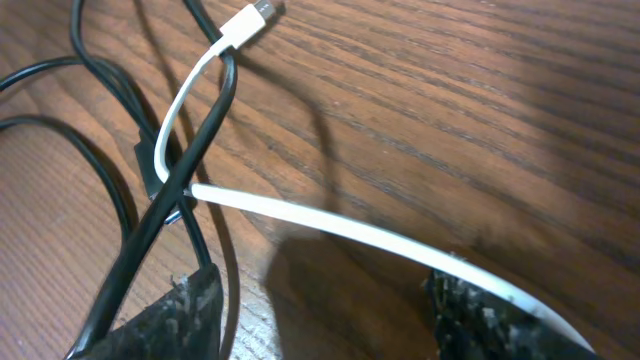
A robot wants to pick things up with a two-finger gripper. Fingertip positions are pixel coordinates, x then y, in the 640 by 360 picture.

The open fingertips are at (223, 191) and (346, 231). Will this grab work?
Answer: No

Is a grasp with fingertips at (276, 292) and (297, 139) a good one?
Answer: Yes

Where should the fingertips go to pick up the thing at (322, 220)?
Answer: [[294, 257], [316, 177]]

